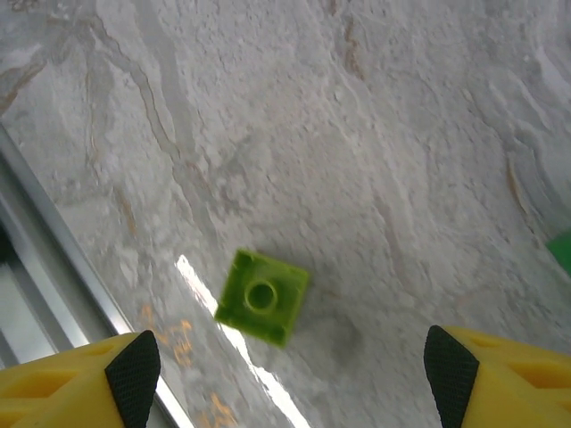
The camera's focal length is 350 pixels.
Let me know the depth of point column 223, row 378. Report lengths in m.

0.161 metres.

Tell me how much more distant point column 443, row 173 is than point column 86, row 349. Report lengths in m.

0.077 metres.

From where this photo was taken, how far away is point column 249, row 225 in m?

0.169 metres.

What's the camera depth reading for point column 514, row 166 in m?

0.152 metres.

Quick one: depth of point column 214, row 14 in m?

0.188 metres.

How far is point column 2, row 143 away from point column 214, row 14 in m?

0.145 metres.

